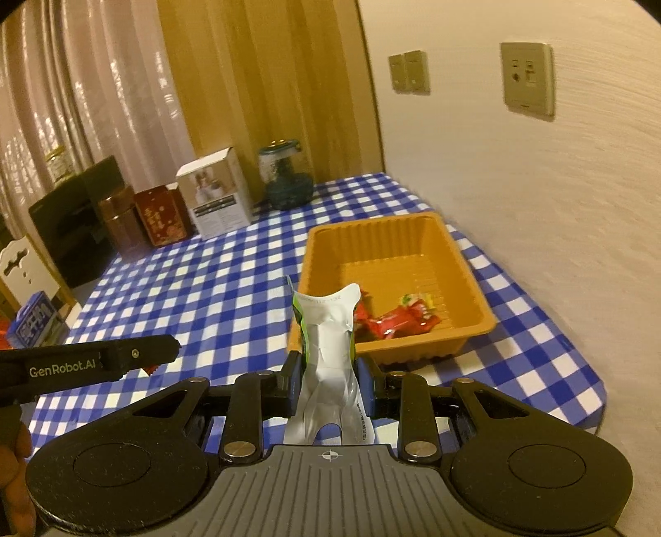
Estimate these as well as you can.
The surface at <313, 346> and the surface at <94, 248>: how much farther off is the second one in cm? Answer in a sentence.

The depth of the surface at <94, 248> exceeds that of the surface at <313, 346> by 71.1 centimetres.

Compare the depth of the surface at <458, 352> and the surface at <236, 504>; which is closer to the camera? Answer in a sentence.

For the surface at <458, 352> versus the surface at <236, 504>, closer to the camera is the surface at <236, 504>.

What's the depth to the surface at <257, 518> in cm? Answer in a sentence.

The distance from the camera to the surface at <257, 518> is 3.9 centimetres.

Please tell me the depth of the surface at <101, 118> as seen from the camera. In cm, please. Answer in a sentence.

The image puts the surface at <101, 118> at a depth of 116.6 centimetres.

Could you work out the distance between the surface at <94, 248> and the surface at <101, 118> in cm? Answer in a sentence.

A straight line from the surface at <94, 248> to the surface at <101, 118> would be 94.8 centimetres long.

